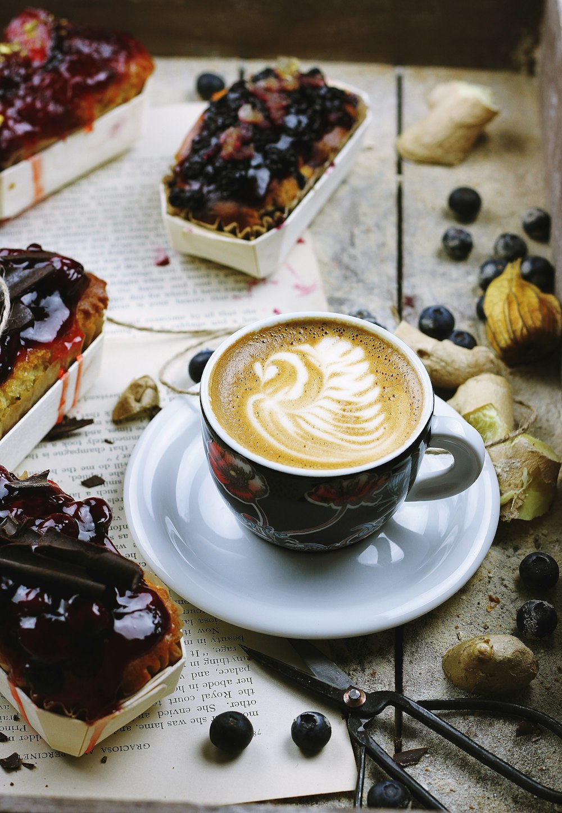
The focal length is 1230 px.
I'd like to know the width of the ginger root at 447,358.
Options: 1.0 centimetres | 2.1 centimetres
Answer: 2.1 centimetres
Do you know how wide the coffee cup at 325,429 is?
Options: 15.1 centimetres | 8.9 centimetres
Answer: 8.9 centimetres
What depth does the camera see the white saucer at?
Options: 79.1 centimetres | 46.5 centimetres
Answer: 46.5 centimetres
